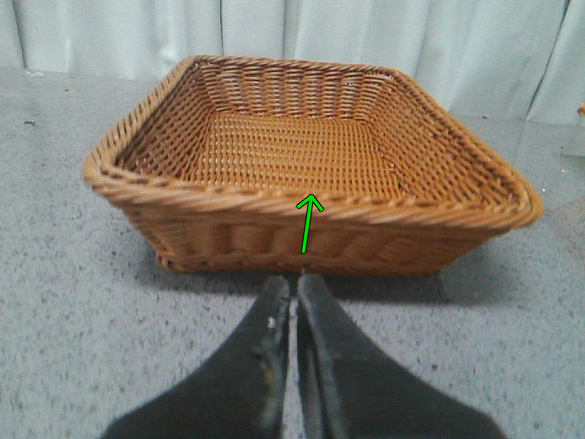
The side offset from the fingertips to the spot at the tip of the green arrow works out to 1cm to the right.
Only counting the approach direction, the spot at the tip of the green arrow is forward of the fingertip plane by 11cm.
